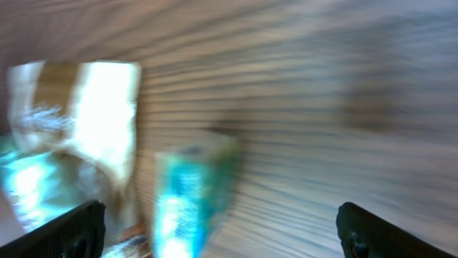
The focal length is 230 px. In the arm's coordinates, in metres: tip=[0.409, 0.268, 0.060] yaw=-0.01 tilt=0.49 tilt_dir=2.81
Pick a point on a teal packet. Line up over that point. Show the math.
Teal packet: at (197, 167)
Going straight down, the gripper lands at: (272, 157)
Gap right in the image ≈ -0.025 m
Gap up in the image ≈ 0.008 m (measured in the arm's xy plane; from this camera angle, the point appears below the landing spot)
Image right, in the arm's axes = (cos(yaw), sin(yaw)) = (cos(-0.01), sin(-0.01)) = (1.000, -0.010)
Image up, in the arm's axes = (-sin(yaw), cos(yaw)) = (0.010, 1.000)
Move = gap right × image right + gap up × image up = -0.025 × (1.000, -0.010) + 0.008 × (0.010, 1.000) = (-0.025, 0.008) m
Goal = tip + move = (0.409, 0.268) + (-0.025, 0.008) = (0.384, 0.276) m
Distance to move = √((-0.025)² + 0.008²) = 0.026 m
Lined up before the move (within 0.02 m)? 0.026 ≥ 0.02, so no
